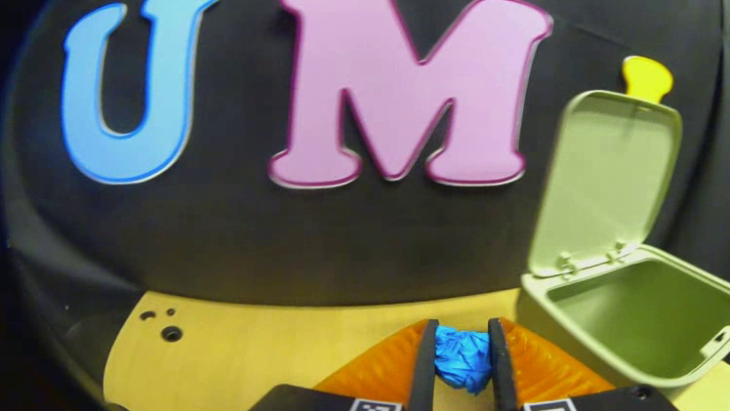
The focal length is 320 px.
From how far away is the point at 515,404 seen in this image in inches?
2.46

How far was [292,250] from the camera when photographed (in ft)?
1.615

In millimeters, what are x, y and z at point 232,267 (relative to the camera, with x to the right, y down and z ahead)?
(-237, 122, 506)

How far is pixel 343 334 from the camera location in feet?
1.813

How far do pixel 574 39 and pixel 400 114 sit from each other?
283mm

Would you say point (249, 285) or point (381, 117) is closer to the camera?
point (381, 117)

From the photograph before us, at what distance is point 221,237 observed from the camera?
0.469 m

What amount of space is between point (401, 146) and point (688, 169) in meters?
0.670

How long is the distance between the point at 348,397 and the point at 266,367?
49.7cm

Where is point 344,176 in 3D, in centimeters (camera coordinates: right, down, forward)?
(-2.8, -4.4, 42.4)

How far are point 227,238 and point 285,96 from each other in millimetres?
262

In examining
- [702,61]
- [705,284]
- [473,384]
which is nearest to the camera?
[473,384]

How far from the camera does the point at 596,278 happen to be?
10.19 inches

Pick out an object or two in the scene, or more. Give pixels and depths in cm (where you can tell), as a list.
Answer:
- wooden desktop (245, 356): 48.0 cm
- open green bin (645, 322)

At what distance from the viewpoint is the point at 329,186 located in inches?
16.99

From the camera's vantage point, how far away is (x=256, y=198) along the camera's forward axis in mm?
438

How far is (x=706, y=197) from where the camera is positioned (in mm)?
400

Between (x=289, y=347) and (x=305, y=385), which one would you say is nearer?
(x=305, y=385)
